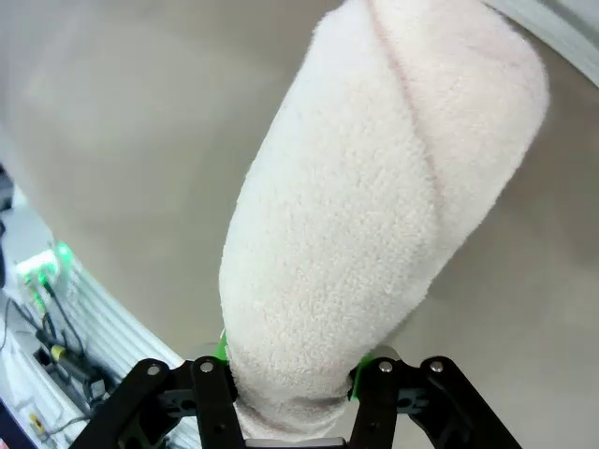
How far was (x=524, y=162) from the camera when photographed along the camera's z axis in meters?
0.14

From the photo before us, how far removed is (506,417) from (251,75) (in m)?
0.27

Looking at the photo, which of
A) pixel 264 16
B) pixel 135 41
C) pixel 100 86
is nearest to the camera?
pixel 264 16

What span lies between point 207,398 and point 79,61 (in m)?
0.28

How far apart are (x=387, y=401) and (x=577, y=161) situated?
147 millimetres

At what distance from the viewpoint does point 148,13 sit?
0.19 metres

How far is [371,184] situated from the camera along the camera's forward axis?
0.09 meters

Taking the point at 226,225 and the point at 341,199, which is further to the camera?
the point at 226,225

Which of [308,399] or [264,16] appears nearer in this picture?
[308,399]

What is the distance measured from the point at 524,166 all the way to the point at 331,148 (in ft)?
0.37

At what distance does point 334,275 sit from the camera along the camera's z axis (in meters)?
0.10

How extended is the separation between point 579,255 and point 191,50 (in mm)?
256

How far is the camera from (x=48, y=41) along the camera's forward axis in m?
0.23

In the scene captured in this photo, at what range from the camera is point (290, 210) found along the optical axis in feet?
0.32

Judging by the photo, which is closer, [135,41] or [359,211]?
[359,211]

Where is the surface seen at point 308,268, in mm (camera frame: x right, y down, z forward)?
(2, 11, 98)

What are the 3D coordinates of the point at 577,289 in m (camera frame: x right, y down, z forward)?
(0.155, 0.033, 0.143)

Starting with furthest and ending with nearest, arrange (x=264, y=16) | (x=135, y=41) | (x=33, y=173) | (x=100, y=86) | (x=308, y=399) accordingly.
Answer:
(x=33, y=173), (x=100, y=86), (x=135, y=41), (x=264, y=16), (x=308, y=399)

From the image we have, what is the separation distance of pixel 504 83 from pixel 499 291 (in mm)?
121

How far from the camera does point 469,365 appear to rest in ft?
0.58

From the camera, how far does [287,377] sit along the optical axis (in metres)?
0.11

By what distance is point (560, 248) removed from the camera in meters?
0.14

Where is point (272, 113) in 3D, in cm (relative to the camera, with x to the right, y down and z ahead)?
(-1.5, -6.4, 17.8)
